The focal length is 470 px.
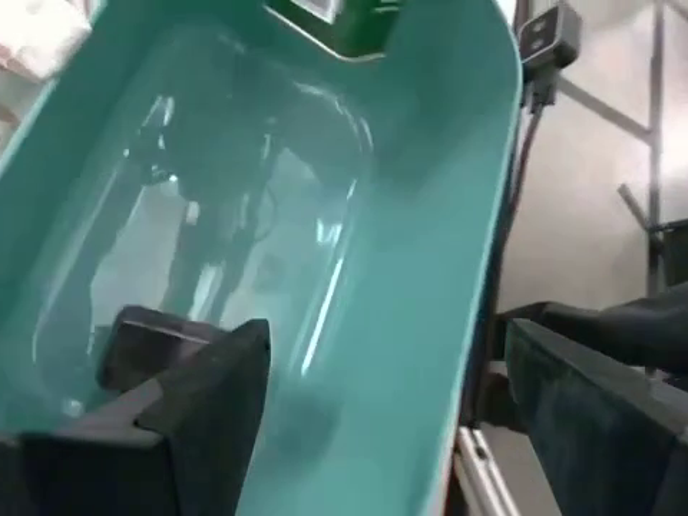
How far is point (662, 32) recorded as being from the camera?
7.179 ft

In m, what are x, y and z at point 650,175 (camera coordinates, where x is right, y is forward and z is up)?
(1.297, 1.936, 0.349)

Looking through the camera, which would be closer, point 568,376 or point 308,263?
point 568,376

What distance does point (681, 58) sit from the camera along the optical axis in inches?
87.72

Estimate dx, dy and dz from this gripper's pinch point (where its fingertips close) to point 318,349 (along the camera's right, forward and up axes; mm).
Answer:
(-27, 169, -34)

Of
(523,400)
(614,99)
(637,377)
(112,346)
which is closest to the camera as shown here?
(637,377)

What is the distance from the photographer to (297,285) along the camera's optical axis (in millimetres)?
284

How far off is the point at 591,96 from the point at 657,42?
669 millimetres

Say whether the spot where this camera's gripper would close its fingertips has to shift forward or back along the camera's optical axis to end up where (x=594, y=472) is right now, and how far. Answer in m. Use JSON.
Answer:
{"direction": "back", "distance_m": 0.036}

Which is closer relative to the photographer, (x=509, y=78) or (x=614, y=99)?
(x=509, y=78)

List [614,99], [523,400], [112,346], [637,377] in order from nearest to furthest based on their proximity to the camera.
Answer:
[637,377] → [523,400] → [112,346] → [614,99]

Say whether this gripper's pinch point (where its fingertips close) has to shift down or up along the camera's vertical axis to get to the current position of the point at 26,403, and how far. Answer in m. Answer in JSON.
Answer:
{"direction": "down", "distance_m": 0.046}

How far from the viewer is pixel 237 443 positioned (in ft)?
0.273

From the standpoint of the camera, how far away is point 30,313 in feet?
0.716

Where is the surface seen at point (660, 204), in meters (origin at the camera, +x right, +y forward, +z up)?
(1.341, 1.937, 0.228)

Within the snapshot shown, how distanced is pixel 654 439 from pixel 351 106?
0.287 meters

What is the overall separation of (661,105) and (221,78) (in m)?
2.418

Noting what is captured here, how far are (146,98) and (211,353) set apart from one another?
221 mm

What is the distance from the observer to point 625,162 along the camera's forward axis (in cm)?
187.9

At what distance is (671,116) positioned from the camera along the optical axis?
2.092m

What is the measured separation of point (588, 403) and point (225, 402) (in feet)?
0.195

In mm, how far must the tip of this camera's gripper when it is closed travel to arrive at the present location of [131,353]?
163

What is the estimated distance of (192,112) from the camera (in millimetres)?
271

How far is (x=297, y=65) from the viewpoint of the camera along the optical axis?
11.84 inches

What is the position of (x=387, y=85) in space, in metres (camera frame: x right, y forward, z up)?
(0.028, 0.295, 0.110)

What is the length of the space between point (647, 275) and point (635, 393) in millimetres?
2094

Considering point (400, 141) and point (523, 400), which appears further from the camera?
point (400, 141)
